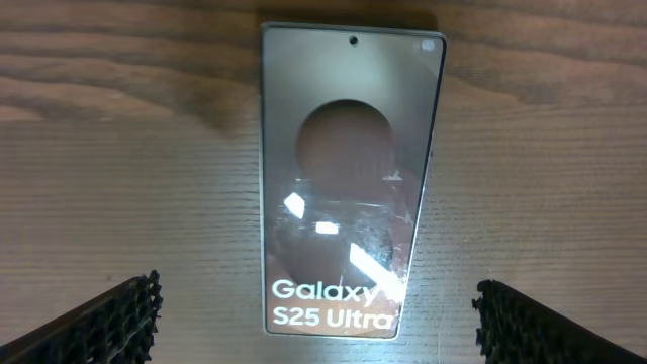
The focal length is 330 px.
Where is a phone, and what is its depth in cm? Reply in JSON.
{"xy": [351, 77], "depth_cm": 13.9}
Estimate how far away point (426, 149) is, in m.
0.151
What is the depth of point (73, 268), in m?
0.178
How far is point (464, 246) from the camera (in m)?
0.180
